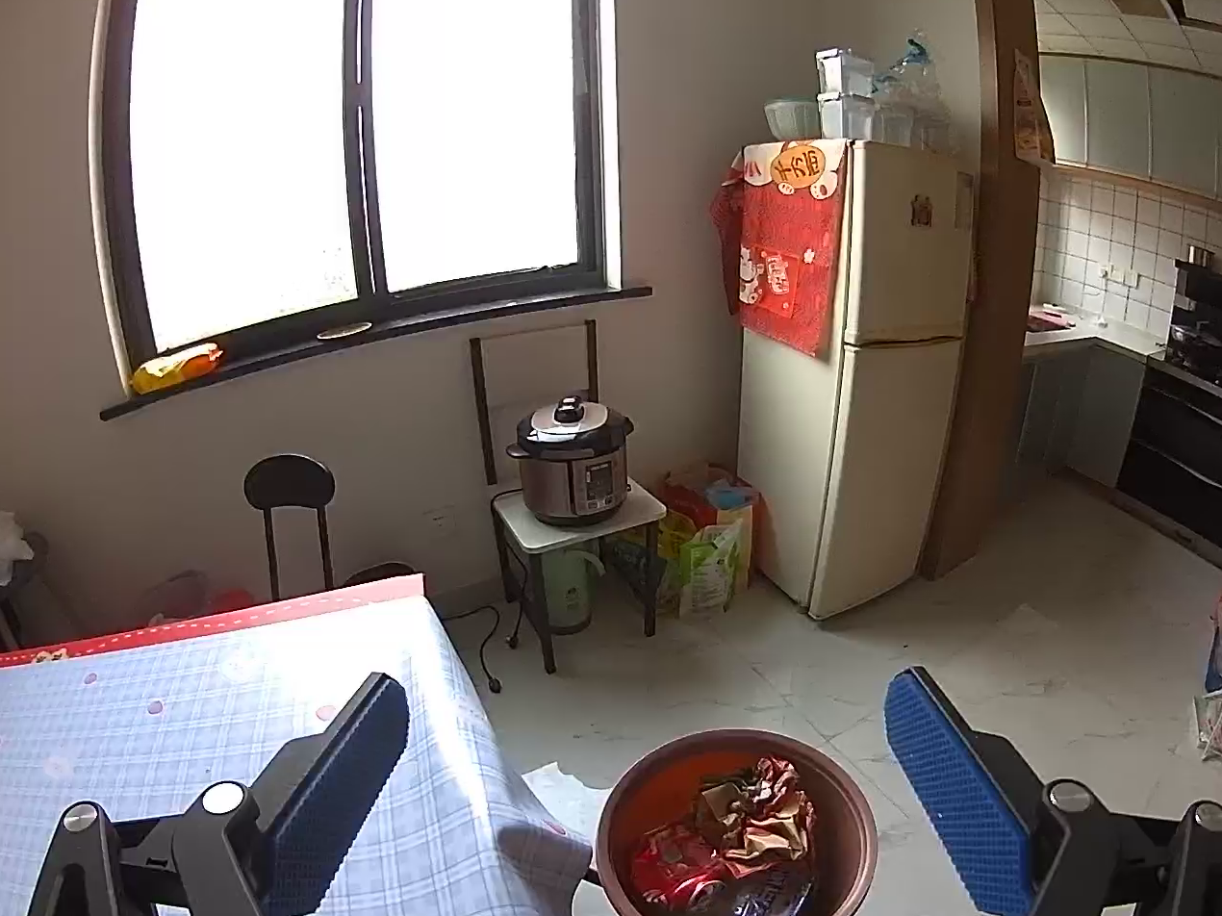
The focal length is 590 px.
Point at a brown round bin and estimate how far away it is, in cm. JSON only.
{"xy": [845, 837], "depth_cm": 48.9}
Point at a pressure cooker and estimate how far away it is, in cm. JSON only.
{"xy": [573, 462], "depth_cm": 134.7}
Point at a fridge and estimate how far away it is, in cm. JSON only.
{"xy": [864, 366], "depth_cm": 134.7}
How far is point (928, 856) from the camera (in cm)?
102.0
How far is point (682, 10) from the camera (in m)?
1.29
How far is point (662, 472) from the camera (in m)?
1.97
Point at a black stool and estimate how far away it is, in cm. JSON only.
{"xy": [291, 484], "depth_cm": 109.4}
